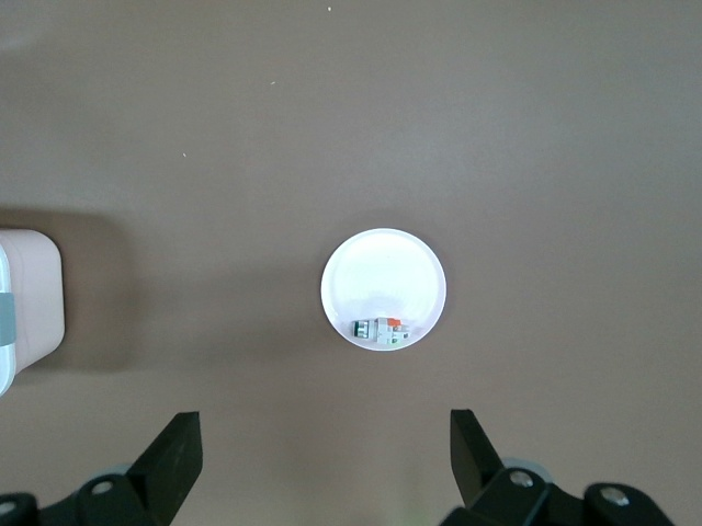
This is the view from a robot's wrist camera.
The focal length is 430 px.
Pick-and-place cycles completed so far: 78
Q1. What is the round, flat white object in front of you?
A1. It looks like a shallow white plate or dish.

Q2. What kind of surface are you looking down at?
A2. It is a plain, smooth, grey-brown surface with a slight sheen.

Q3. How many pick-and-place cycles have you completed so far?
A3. 78 cycles

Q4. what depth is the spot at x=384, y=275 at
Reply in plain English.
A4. Roughly 64.0 cm from the viewpoint.

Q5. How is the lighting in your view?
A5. The lighting is fairly dim and soft, with gentle shadows and a faint sheen.

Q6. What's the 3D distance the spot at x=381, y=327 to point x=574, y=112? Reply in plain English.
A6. My estimate is 41.5 cm.

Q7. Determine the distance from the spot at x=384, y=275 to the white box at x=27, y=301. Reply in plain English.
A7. Roughly 48.6 cm.

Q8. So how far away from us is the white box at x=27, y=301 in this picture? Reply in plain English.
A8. About 55.7 cm from the camera.

